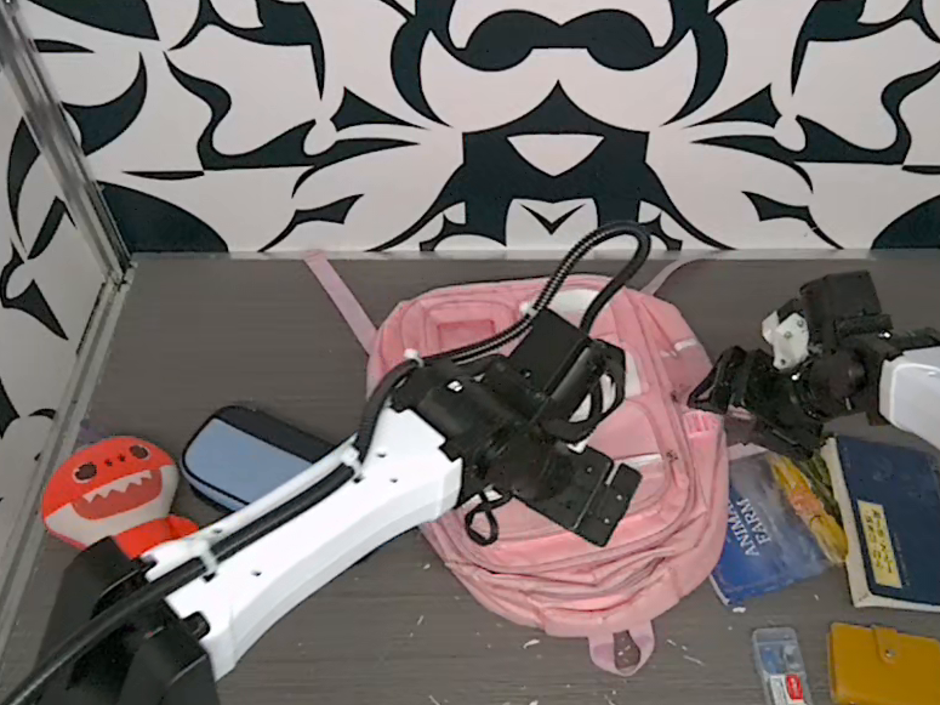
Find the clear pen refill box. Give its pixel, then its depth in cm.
(786, 689), 85.5 cm
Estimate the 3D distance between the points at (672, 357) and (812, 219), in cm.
33.4
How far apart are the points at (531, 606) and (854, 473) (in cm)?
38.0
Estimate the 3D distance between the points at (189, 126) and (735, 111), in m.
0.673
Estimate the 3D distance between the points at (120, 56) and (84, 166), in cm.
17.7
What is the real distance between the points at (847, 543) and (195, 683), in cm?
70.6
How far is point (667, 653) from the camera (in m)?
0.894
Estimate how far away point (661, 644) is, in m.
0.896
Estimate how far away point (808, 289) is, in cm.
82.9
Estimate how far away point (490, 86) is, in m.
1.096
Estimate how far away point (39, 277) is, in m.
1.111
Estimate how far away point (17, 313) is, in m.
1.060
